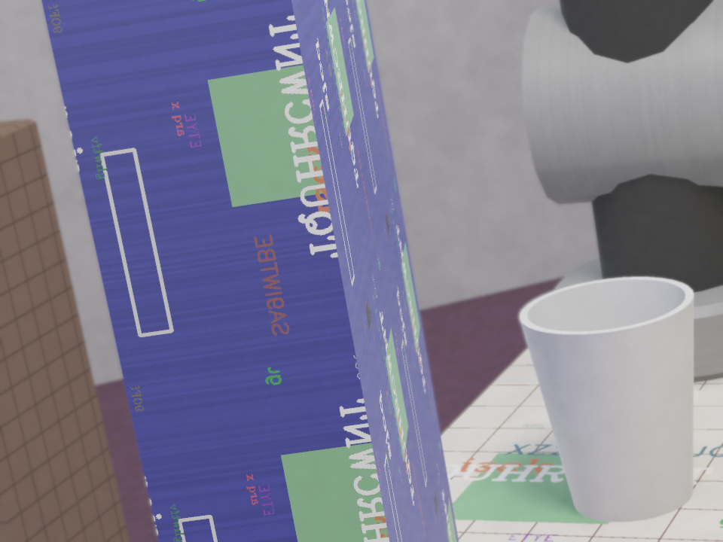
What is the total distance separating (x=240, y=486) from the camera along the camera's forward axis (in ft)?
1.514

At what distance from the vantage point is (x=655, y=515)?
2.349 feet

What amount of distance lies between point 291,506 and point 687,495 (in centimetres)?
29.9

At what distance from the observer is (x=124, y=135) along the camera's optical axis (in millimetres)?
439

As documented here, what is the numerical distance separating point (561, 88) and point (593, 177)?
44 millimetres

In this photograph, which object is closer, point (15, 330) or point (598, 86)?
point (598, 86)

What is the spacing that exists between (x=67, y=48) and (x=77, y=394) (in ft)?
3.870

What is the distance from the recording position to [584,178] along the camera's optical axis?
0.855 m

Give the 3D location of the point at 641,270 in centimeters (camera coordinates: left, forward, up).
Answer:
(-12.7, 86.2, 0.0)

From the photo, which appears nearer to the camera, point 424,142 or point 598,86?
point 598,86

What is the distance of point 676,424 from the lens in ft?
2.323

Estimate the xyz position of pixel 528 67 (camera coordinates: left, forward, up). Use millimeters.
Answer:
(-75, 846, 91)

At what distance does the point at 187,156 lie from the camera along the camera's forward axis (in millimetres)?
439

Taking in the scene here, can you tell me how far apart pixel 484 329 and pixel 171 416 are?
2.823m

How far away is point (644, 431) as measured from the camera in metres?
0.702

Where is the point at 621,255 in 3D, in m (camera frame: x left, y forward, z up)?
(-0.119, 0.867, 0.007)

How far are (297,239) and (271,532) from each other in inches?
2.96

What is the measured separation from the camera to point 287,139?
436mm

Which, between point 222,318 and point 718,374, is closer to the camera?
point 222,318

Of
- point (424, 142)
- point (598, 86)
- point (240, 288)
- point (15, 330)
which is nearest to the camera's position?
point (240, 288)

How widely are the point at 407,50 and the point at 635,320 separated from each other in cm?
261.5

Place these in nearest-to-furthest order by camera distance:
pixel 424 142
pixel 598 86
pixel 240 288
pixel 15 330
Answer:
pixel 240 288 < pixel 598 86 < pixel 15 330 < pixel 424 142

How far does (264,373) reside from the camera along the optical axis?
453mm
